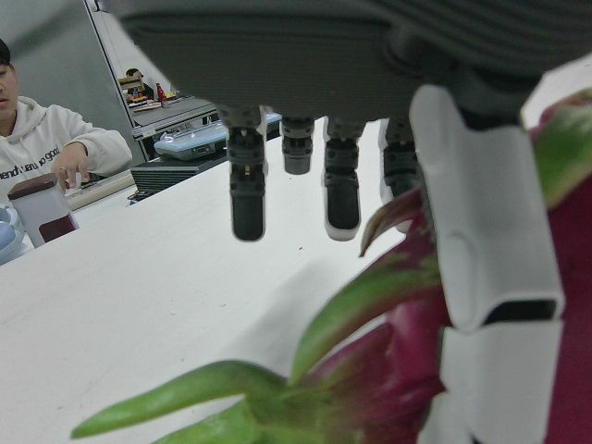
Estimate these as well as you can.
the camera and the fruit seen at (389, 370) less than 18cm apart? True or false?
True
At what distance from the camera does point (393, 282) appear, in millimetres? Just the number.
120
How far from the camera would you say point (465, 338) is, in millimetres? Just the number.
77
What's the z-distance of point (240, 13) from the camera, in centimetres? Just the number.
7.3
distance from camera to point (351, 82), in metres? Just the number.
0.087
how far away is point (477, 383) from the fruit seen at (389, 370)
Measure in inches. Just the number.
2.0
